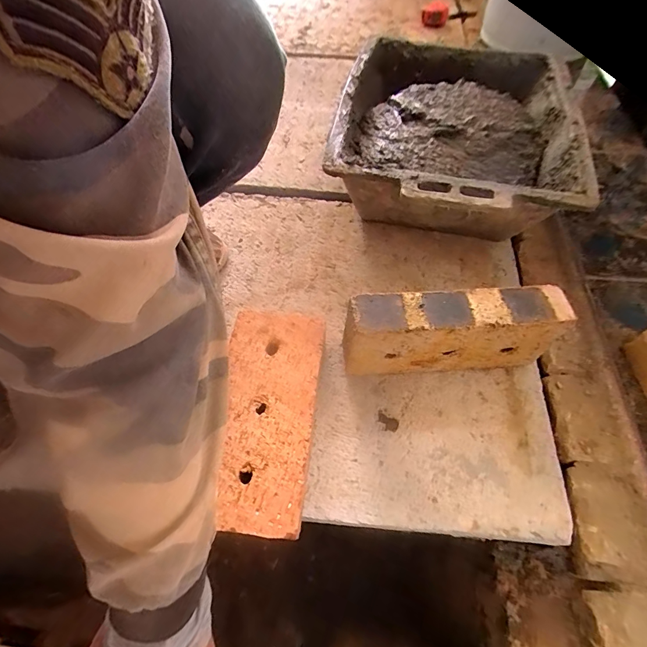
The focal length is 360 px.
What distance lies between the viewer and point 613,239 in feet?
1.82

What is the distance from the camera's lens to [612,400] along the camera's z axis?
1.421 ft

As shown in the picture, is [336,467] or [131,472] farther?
[336,467]

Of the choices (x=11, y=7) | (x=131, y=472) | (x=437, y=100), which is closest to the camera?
(x=11, y=7)

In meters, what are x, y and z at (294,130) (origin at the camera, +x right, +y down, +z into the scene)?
(-0.059, -0.388, 0.730)

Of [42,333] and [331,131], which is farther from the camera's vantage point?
[331,131]

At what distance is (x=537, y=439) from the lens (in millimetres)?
421

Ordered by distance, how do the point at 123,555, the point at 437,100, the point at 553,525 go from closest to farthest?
the point at 123,555
the point at 553,525
the point at 437,100

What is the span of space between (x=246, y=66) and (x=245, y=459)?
32.0cm

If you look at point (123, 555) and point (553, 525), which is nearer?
point (123, 555)

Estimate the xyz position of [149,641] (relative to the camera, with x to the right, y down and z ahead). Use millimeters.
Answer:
(-138, 252, 287)

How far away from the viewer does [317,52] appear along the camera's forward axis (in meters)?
0.92

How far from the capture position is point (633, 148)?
2.155 ft

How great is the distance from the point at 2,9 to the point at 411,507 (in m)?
0.44

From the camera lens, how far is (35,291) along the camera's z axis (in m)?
0.16

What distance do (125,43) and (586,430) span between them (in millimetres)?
534

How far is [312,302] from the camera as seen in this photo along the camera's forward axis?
522mm

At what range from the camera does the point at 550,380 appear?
0.47 meters

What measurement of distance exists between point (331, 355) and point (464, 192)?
0.27m

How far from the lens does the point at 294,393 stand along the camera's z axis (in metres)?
0.39

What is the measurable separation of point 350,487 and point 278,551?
0.58 metres

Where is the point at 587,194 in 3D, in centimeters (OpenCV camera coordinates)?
(33.3, -16.3, 45.8)

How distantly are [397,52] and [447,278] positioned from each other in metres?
0.44
